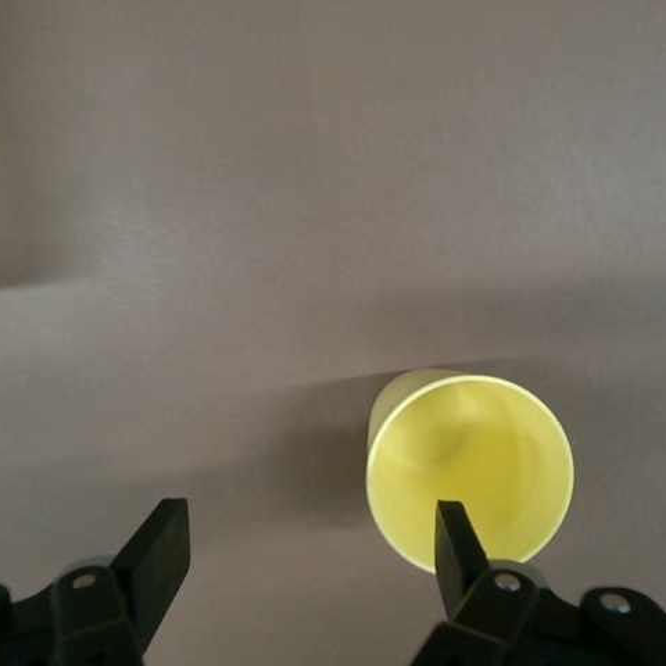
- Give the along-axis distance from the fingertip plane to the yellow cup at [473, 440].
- 11cm
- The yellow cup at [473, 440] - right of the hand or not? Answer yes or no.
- yes
